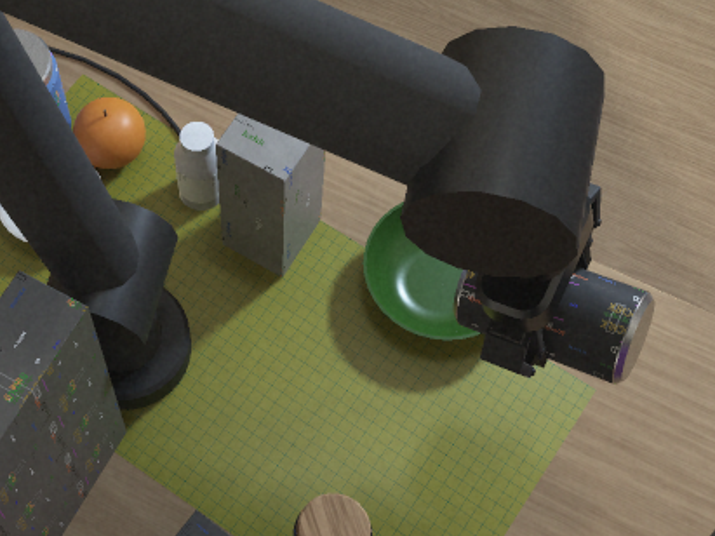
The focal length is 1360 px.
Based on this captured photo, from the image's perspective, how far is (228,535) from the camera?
1123mm

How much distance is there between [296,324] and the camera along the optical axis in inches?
48.99

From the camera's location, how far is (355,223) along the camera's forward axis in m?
1.291

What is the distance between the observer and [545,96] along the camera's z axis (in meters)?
0.681

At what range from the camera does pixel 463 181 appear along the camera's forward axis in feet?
2.174

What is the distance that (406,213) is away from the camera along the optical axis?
692 mm

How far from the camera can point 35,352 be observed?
91.7 cm

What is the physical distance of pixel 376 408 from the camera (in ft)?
3.989

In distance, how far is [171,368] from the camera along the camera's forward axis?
118.3cm

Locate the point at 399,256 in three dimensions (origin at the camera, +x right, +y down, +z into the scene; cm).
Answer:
(3.8, -1.0, 127.1)
